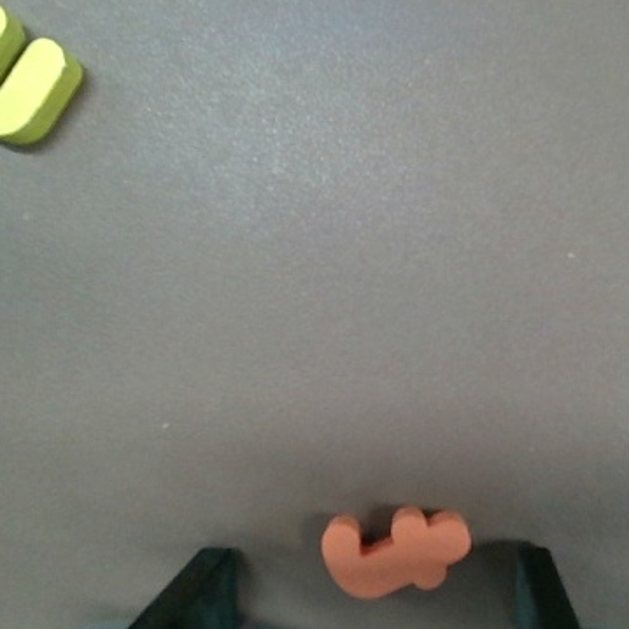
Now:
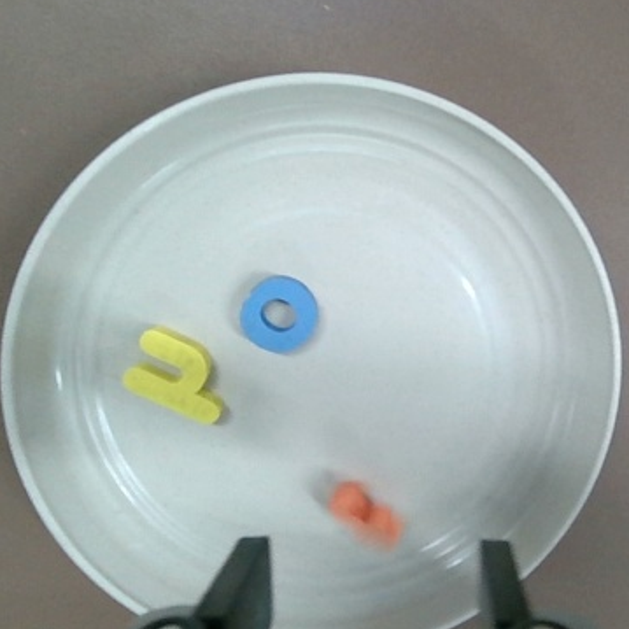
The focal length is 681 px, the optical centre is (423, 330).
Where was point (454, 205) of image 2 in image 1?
out of view
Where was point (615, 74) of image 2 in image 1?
out of view
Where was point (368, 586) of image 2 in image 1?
out of view
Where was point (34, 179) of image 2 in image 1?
out of view
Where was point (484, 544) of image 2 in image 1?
on the gripper
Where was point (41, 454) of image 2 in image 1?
out of view
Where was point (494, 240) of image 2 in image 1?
out of view
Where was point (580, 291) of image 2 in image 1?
out of view
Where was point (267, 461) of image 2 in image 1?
out of view
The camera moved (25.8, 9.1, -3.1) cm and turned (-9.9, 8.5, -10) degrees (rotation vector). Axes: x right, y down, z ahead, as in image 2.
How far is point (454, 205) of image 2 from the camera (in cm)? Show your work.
Match in image 1: out of view, so can't triangulate
Estimated depth ≈ 23.1 cm
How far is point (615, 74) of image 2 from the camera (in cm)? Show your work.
Match in image 1: out of view, so can't triangulate
Estimated depth ≈ 23.9 cm
